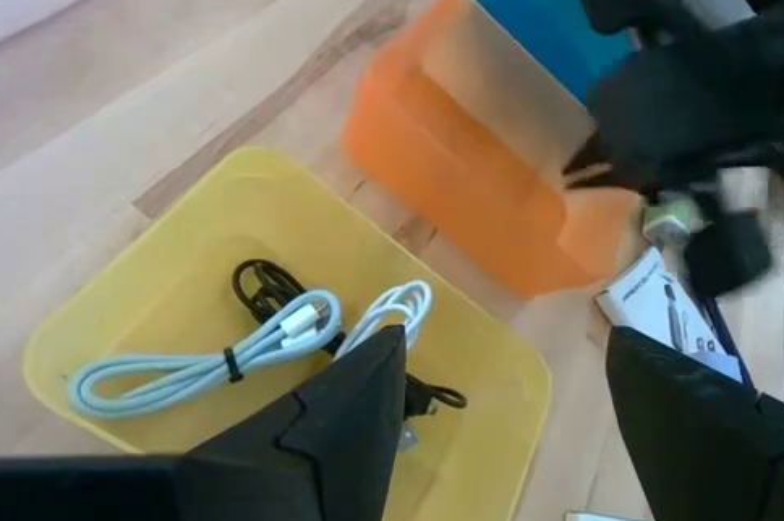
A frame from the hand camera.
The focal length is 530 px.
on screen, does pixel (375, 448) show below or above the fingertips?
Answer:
below
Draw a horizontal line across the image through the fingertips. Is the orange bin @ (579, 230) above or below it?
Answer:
above
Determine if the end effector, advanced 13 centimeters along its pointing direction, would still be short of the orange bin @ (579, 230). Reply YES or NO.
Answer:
YES
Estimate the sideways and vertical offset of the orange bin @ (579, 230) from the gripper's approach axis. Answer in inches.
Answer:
3.1 inches right, 2.5 inches down
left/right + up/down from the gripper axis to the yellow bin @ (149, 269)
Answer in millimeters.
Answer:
142 millimeters left, 24 millimeters down
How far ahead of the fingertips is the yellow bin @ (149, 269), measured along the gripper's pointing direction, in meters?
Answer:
about 0.107 meters
